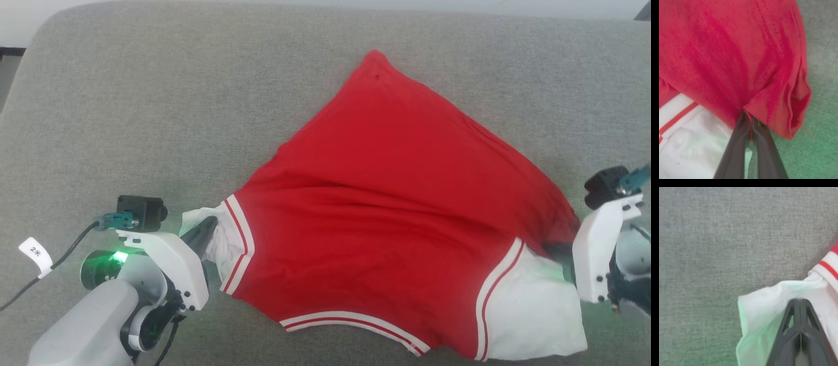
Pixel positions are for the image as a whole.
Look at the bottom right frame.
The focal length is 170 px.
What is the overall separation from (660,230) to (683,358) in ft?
0.27

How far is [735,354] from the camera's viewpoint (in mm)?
103

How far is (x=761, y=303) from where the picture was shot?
0.10 m

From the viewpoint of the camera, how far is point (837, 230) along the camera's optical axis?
0.12 m

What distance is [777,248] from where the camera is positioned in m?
0.12

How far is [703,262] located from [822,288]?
77 mm

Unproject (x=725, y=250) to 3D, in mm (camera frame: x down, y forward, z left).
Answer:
(-17, 121, 14)

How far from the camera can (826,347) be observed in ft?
0.20

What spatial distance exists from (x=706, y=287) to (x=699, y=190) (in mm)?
76

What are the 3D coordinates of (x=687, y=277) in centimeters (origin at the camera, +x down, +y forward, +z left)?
(0.1, 11.8, 3.5)

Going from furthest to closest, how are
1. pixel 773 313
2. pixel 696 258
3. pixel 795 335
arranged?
pixel 696 258 → pixel 773 313 → pixel 795 335

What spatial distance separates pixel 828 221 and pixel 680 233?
0.10 m

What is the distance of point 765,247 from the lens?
120 mm

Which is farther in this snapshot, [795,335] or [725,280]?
[725,280]

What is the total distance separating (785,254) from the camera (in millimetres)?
117

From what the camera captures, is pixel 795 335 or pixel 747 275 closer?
pixel 795 335

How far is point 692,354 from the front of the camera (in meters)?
0.10
